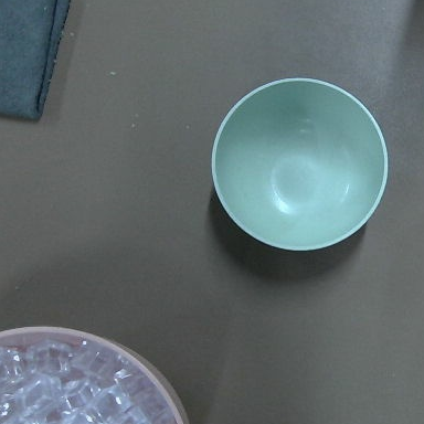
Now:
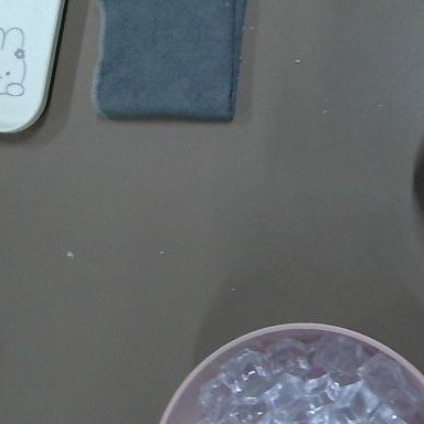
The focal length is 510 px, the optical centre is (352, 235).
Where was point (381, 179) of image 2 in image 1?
[179, 196]
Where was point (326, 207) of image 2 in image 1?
[122, 216]
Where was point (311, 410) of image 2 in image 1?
[67, 410]
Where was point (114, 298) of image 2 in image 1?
out of view
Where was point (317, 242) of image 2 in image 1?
[109, 249]
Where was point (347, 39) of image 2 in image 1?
[163, 60]
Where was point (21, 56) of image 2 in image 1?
out of view
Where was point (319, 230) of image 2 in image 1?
[113, 237]
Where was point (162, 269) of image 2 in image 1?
out of view
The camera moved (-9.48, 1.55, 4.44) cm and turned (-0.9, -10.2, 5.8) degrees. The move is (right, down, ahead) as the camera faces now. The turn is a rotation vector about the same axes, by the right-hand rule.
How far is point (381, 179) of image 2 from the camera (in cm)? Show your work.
Match in image 1: (179, 196)
Lens distortion: small
Without the rotation = (179, 196) rotated by (0.9, 10.2, -5.8) degrees = (272, 202)
Shift in x = 272 - 381 = -109 px
Pixels from centre = 272 - 352 = -80 px
Depth = (focal length * move right - pixels from centre * move ahead) / shift = (510 * (-9.48) - (-80) * 4.44) / (-109) = (-4834.8 - (-355.2)) / (-109) = -4479.6 / (-109) = 41.1 cm
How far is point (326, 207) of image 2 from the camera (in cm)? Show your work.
Match in image 1: (122, 216)
Lens distortion: small
Without the rotation = (122, 216) rotated by (0.9, 10.2, -5.8) degrees = (223, 227)
Shift in x = 223 - 326 = -103 px
Pixels from centre = 223 - 352 = -129 px
Depth = (focal length * move right - pixels from centre * move ahead) / shift = (510 * (-9.48) - (-129) * 4.44) / (-103) = (-4834.8 - (-572.76)) / (-103) = -4262.04 / (-103) = 41.4 cm
